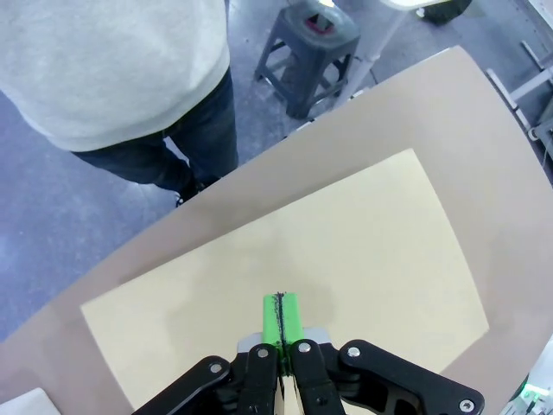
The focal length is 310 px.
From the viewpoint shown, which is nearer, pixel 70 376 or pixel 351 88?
pixel 70 376

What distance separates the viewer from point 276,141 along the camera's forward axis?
139.0 cm

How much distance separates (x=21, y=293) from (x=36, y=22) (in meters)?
1.473

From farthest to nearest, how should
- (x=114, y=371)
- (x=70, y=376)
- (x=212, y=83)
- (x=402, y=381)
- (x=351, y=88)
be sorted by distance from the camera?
1. (x=351, y=88)
2. (x=212, y=83)
3. (x=70, y=376)
4. (x=114, y=371)
5. (x=402, y=381)

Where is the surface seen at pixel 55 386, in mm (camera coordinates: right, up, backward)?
(-290, -228, -290)

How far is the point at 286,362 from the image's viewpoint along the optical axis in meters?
0.107

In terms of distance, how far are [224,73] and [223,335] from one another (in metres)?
0.419

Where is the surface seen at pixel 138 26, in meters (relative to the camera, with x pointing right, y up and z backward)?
(-0.139, 0.186, -0.254)

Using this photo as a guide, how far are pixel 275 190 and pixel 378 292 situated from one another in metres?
0.181

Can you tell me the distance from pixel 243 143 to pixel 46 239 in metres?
1.029

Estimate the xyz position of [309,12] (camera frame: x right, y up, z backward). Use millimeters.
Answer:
(123, 758, -1021)

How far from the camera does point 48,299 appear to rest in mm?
1124

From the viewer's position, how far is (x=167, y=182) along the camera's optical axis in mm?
893

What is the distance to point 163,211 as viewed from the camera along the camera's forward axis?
1286 millimetres

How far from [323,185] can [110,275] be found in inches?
11.19

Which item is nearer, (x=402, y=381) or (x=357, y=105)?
(x=402, y=381)

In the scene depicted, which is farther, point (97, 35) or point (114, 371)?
point (97, 35)

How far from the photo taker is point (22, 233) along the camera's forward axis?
1154 mm

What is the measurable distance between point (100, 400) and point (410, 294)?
0.381m

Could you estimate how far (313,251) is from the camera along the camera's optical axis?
250 mm

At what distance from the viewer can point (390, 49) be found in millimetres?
1534

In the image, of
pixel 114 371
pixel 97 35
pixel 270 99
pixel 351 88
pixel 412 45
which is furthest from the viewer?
pixel 412 45

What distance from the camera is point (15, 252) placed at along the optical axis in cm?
113.0
